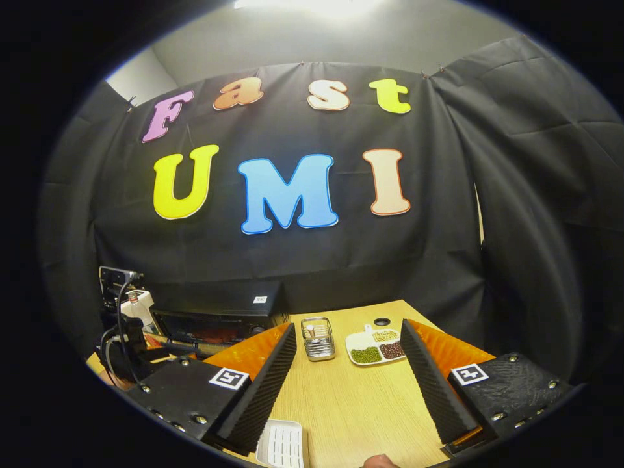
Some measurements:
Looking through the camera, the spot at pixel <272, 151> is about 69.6 cm away.
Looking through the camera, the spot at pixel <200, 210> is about 69.4 cm away.
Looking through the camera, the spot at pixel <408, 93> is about 72.3 cm away.
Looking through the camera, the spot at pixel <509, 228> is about 50.2 cm away.
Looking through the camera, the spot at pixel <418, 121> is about 71.9 cm away.
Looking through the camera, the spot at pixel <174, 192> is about 68.6 cm away.
